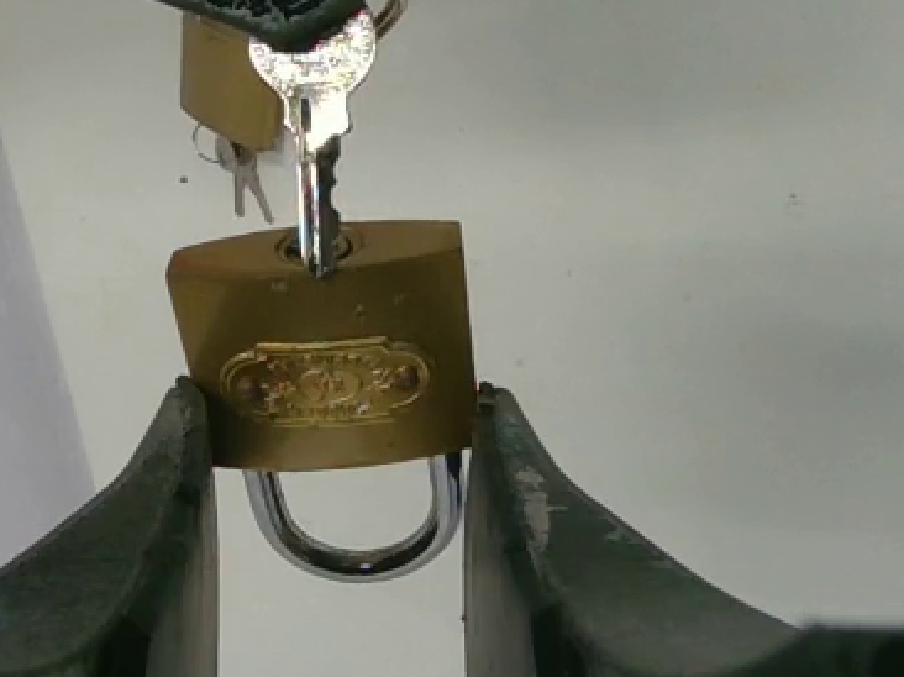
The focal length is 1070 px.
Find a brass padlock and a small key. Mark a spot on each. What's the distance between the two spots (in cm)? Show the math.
Brass padlock: pixel (332, 357), depth ≈ 12.9 cm
Small key: pixel (309, 77), depth ≈ 12.6 cm
Gap across the image ≈ 3.3 cm
Depth gap = 12.9 - 12.6 = 0.3 cm
Distance = √(gap across the image² + depth gap²) = √(3.3² + 0.3²) = 3.3 cm
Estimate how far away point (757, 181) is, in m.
0.335
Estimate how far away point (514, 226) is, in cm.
41.3
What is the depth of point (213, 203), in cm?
56.4
